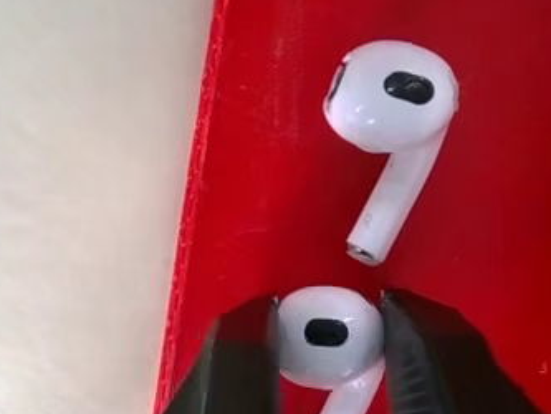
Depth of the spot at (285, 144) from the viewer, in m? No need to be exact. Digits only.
0.11
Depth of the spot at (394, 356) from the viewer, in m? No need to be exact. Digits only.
0.09
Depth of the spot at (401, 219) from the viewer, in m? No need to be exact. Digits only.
0.10
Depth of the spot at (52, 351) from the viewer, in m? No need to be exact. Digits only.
0.11
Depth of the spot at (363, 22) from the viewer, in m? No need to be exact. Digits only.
0.11
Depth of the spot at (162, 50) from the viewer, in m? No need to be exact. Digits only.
0.11
